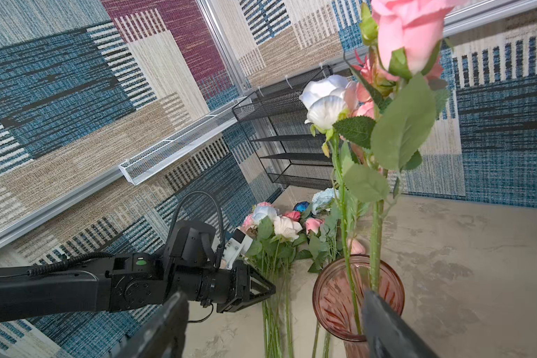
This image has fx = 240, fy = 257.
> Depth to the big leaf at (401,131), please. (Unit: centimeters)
19.8 centimeters
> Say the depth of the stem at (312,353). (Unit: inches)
17.2 inches
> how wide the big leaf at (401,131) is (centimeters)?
4.0 centimeters
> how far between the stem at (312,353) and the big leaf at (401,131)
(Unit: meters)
0.422 meters
